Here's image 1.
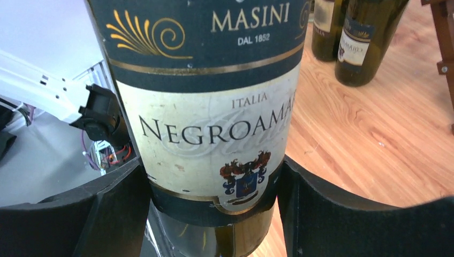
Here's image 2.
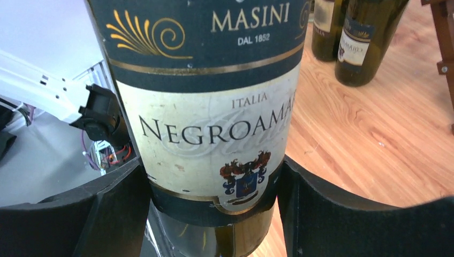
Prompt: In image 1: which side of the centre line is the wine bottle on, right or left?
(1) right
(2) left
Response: (1)

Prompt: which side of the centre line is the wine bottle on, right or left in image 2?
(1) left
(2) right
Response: (2)

